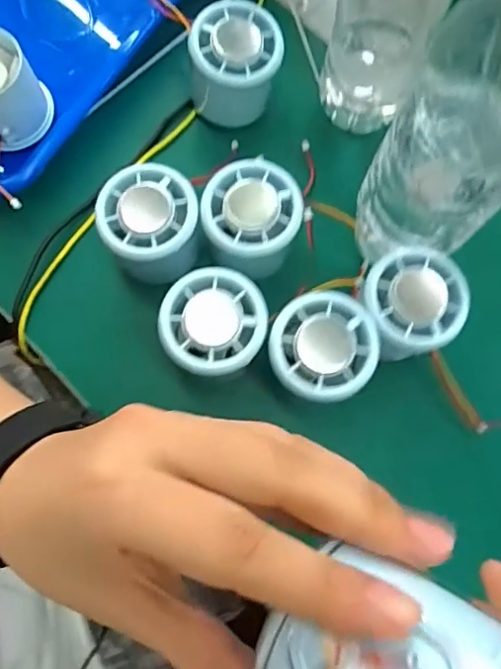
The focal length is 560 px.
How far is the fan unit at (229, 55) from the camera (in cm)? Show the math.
Endpoints: (235, 0), (235, 129)
Real size ~ 8.4 cm
Apparent size = 129 - 0 = 129 px
Depth = focal length * real size / apparent size = 560 * 8.4 / 129 = 36.5 cm
